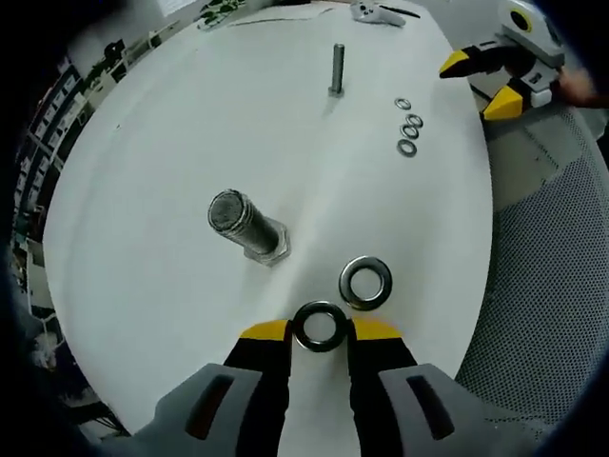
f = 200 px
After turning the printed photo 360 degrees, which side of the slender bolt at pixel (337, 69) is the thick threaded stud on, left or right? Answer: left
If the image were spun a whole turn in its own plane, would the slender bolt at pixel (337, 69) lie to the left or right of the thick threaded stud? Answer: right
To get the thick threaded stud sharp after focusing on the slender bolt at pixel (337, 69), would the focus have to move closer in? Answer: yes
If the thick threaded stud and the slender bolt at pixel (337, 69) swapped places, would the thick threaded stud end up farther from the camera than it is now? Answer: yes
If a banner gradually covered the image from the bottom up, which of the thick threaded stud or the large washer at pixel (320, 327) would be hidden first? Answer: the large washer
